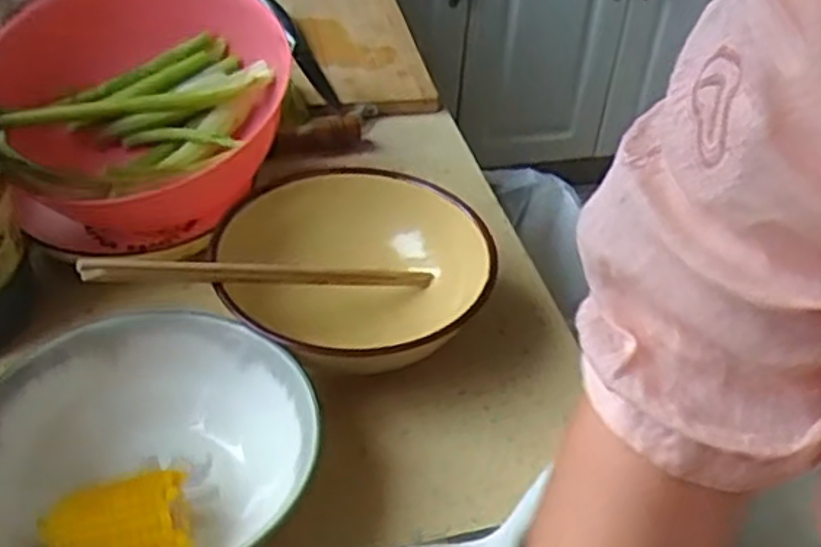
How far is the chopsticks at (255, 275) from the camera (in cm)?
54.2
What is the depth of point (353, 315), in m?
0.53
